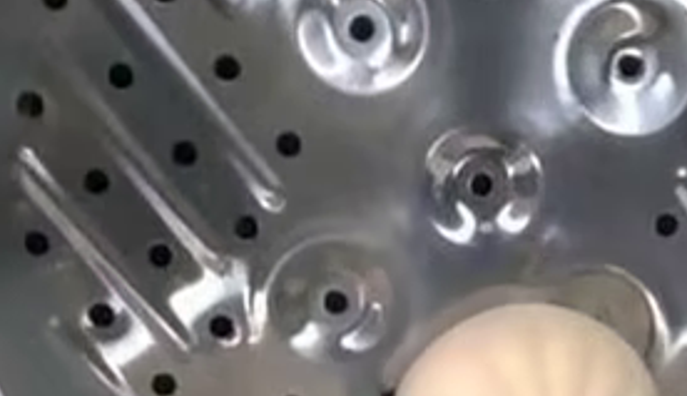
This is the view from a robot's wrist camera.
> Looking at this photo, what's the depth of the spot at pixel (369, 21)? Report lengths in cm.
22.2 cm
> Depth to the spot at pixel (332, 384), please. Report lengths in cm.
23.0 cm
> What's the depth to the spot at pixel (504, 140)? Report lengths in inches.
8.7 in
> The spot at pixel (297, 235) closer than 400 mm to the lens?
yes
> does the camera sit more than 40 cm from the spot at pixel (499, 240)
no
